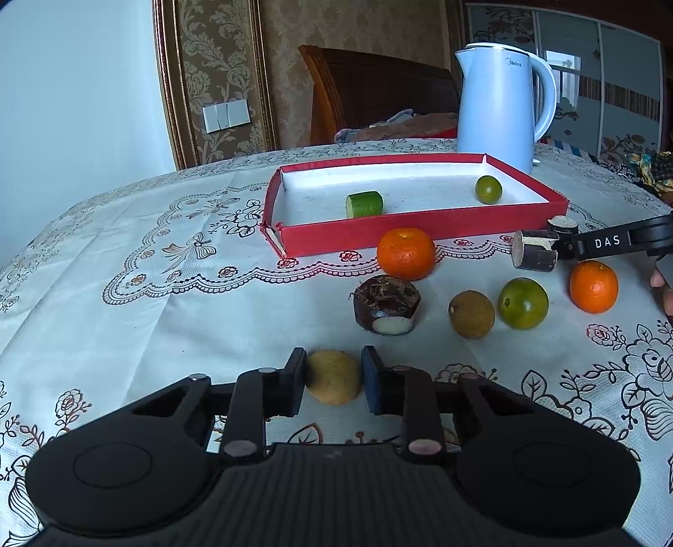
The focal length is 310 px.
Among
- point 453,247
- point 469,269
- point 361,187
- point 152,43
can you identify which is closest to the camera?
point 469,269

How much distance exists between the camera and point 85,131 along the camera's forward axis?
62.6 centimetres

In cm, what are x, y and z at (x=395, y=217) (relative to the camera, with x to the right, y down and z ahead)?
(5.1, -5.1, 25.0)

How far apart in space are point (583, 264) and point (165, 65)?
102.9cm

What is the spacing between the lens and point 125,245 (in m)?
0.329

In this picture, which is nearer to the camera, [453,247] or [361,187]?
[453,247]

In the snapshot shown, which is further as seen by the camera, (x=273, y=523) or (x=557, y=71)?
(x=557, y=71)

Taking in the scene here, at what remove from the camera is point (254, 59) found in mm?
888

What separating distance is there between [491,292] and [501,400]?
149 millimetres

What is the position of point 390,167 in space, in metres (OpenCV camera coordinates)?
(0.079, -0.156, 0.413)

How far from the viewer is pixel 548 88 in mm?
401

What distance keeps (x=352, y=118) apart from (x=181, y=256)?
1210 mm

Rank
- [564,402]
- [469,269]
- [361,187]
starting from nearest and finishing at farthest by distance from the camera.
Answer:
[564,402] → [469,269] → [361,187]

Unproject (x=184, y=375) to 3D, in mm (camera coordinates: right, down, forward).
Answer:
(-88, 56, 166)

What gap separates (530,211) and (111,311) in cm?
40.4

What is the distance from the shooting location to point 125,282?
0.850ft

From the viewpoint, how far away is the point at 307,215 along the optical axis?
1.100ft

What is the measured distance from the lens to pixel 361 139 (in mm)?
1125

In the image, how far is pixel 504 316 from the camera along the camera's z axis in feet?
0.574

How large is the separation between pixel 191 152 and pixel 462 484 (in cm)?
102.4

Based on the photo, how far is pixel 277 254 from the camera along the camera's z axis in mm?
261

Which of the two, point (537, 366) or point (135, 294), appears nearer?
point (537, 366)

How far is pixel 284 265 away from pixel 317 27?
140.2cm
